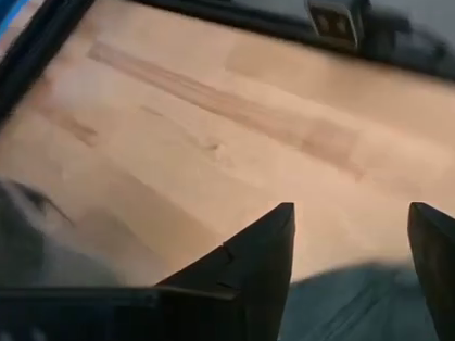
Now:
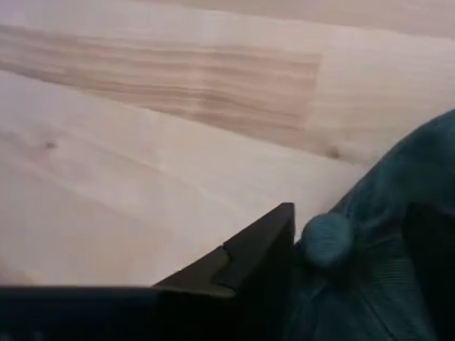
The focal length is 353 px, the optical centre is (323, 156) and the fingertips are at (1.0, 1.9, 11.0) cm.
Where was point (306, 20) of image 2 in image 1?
[358, 117]
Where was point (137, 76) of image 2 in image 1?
[271, 124]
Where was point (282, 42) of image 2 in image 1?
[345, 124]
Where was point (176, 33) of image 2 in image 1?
[296, 110]
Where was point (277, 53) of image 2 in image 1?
[341, 128]
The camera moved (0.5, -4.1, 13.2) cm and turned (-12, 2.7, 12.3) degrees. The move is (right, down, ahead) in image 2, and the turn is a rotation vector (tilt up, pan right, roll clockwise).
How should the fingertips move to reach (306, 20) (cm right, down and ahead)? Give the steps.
Same point in image 1: (358, 117)
Lens distortion: small, but the point shifts too little to triangulate reliably
Depth ≈ 11.4 cm
Right of the camera = (x − centre x) × depth ÷ focal length = (306 − 323) × 11.4 ÷ 353 = -0.5 cm
Down from the camera = (y − centre y) × depth ÷ focal length = (20 − 156) × 11.4 ÷ 353 = -4.4 cm
From the fingertips = (right, down, depth) − fingertips = (-0.5, -4.4, 11.4) − (1.0, 1.9, 11.0) = (-1.5, -6.3, 0.4) cm
Would the fingertips close on that exact spot? no
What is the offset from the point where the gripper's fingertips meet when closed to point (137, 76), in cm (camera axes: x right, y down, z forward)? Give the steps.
Same point in image 1: (271, 124)
Lens distortion: small
Without the rotation = (271, 124) rotated by (12, -2.7, -12.3) degrees = (237, 61)
Shift in x = 237 − 137 = 100 px
Pixels from centre = 237 − 323 = -86 px
Depth = (focal length × move right − pixels from centre × move ahead) ÷ shift = (353 × 0.5 − (-86) × 13.2) ÷ 100 = (176.5 − (-1135.2)) ÷ 100 = 1311.7 ÷ 100 = 13.1 cm
Right of the camera = (x − centre x) × depth ÷ focal length = (137 − 323) × 13.1 ÷ 353 = -6.9 cm
Down from the camera = (y − centre y) × depth ÷ focal length = (76 − 156) × 13.1 ÷ 353 = -3.0 cm
From the fingertips = (right, down, depth) − fingertips = (-6.9, -3.0, 13.1) − (1.0, 1.9, 11.0) = (-7.9, -4.9, 2.1) cm
Would the fingertips close on that exact spot? no
